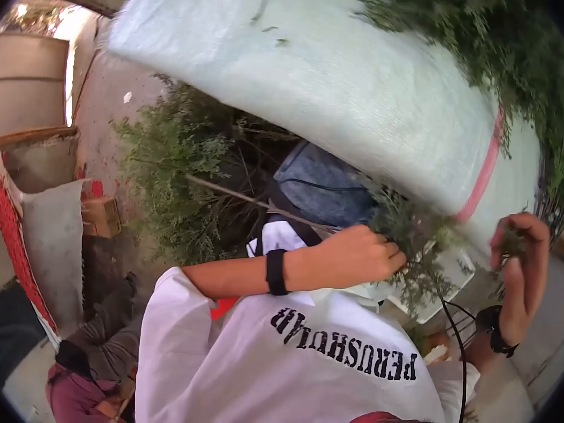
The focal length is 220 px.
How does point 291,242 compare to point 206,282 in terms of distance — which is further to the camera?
point 291,242

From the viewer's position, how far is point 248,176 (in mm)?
746

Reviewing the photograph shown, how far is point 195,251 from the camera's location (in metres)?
0.744

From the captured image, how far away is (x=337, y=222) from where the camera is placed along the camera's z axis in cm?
33.2

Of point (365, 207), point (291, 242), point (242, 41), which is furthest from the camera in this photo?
point (291, 242)

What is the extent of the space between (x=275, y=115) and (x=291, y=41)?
90 mm

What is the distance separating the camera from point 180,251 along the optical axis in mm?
689

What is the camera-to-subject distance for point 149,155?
460 millimetres

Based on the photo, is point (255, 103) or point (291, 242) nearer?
point (255, 103)

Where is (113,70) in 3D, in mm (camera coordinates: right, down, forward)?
(-935, -778, 728)

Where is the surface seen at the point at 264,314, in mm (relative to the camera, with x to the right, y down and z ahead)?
(-20, 123, 239)

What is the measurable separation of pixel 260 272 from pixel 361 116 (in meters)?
0.224

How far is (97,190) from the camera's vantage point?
1044mm

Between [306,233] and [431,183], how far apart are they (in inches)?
7.96

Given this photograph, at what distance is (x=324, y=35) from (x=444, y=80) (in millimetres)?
164

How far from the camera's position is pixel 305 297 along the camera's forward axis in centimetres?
28.7

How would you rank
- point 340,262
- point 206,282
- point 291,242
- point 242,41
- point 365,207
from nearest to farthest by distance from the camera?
point 242,41, point 340,262, point 206,282, point 365,207, point 291,242

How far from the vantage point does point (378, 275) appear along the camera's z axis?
0.749 ft

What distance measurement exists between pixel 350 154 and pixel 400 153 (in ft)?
0.202

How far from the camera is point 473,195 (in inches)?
8.74

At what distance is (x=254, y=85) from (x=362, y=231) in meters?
0.212

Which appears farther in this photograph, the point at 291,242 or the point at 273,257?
the point at 291,242

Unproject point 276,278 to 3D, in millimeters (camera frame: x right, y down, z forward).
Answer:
(-7, 84, 266)
